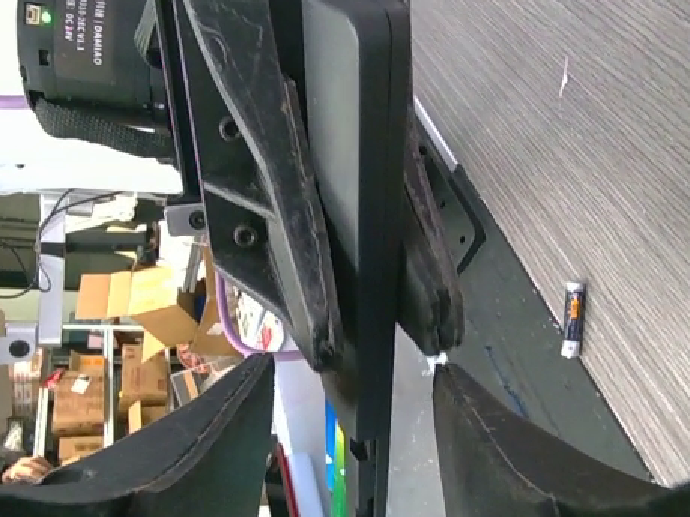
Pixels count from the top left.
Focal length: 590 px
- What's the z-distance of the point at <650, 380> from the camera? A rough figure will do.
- Approximately 28 cm.
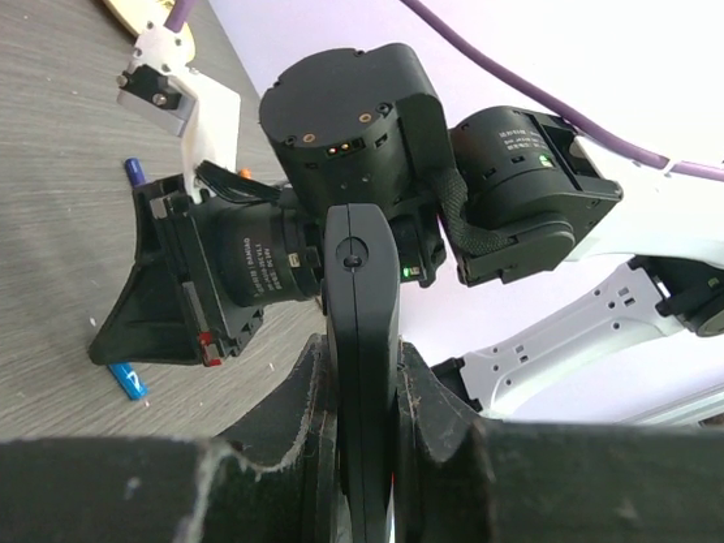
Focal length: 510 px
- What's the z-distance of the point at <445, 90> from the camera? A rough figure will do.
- Approximately 79 cm.
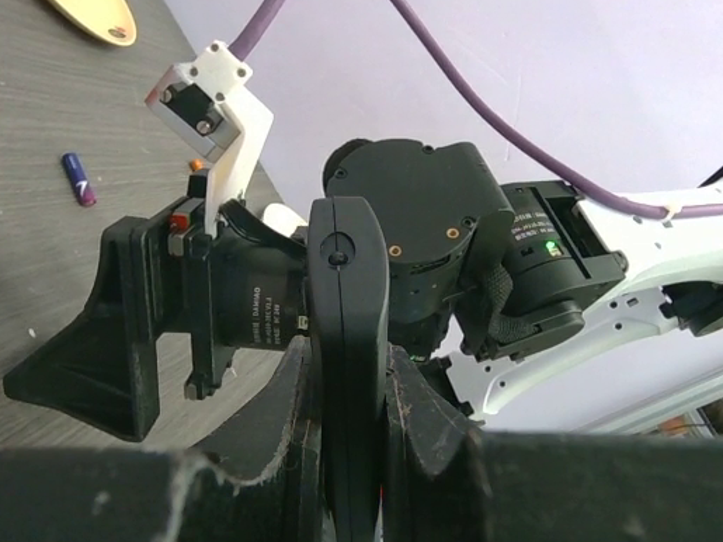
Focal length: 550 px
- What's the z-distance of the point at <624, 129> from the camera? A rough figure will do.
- Approximately 75 cm.
